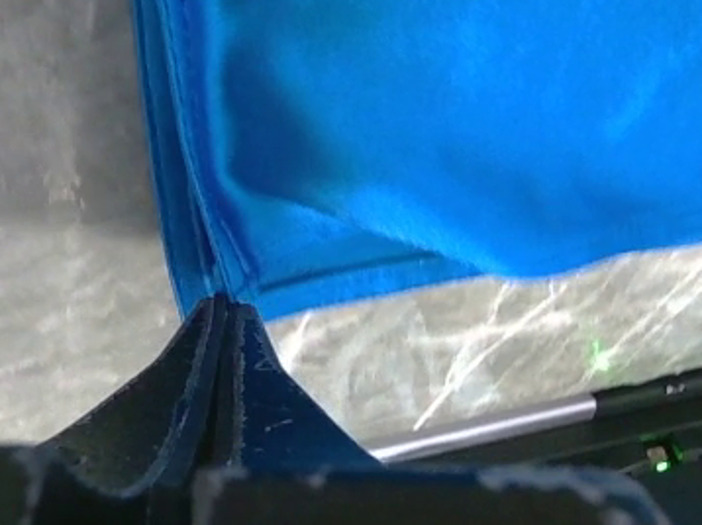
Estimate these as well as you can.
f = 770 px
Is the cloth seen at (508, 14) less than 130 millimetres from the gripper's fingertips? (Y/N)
Y.
